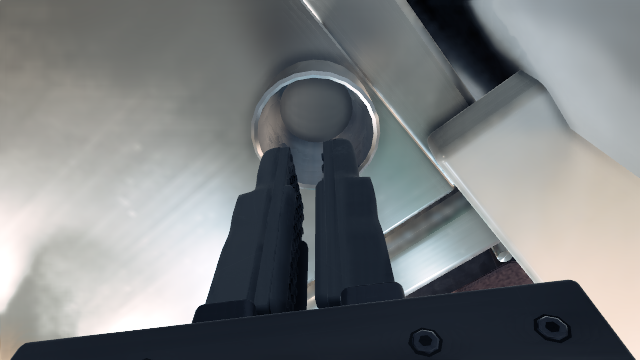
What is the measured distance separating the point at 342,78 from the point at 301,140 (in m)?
0.06

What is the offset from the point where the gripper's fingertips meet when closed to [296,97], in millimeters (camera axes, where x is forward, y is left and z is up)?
(62, 10, 42)

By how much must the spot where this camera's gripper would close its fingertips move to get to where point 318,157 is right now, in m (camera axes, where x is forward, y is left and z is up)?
(0.070, -0.002, 0.011)

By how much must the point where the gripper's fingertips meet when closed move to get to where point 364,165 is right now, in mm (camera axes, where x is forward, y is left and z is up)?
(41, -24, 5)

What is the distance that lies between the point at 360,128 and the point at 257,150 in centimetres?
5.8

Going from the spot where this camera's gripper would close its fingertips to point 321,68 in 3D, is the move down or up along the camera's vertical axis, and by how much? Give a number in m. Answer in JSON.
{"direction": "up", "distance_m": 0.048}

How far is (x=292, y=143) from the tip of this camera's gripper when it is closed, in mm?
73

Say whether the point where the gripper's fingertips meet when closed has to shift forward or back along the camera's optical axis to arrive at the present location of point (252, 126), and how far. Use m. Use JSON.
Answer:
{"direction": "forward", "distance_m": 0.032}

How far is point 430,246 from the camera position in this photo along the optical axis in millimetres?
277

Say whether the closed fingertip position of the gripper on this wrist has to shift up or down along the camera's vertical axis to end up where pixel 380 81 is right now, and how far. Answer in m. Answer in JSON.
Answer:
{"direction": "up", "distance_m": 0.051}

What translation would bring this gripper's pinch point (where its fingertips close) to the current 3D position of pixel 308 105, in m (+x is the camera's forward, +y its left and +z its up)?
(0.064, 0.003, 0.038)

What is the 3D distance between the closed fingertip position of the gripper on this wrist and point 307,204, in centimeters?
10.3

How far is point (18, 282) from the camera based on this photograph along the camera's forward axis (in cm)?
28.8

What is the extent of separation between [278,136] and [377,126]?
0.06 metres

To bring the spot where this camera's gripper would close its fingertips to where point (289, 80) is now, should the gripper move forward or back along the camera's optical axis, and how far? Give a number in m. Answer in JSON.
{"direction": "forward", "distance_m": 0.021}

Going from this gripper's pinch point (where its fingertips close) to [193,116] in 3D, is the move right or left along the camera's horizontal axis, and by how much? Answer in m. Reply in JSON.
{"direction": "left", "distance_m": 0.068}

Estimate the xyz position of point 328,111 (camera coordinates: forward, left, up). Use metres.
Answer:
(0.219, -0.005, 0.037)

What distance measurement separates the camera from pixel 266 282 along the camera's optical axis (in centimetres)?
8.9

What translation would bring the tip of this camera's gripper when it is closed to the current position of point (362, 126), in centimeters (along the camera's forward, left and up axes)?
(6.0, -2.5, 2.7)

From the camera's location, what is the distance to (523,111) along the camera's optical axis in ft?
0.63
